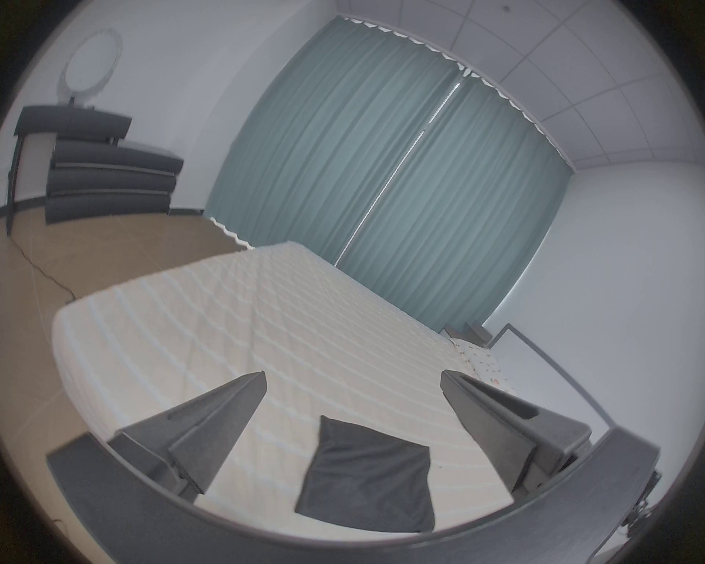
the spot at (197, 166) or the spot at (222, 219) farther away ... spot at (222, 219)
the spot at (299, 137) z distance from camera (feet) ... 5
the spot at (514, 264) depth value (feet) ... 5
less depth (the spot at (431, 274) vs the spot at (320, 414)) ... spot at (320, 414)
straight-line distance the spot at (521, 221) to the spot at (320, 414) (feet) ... 8
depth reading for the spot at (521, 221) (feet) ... 5
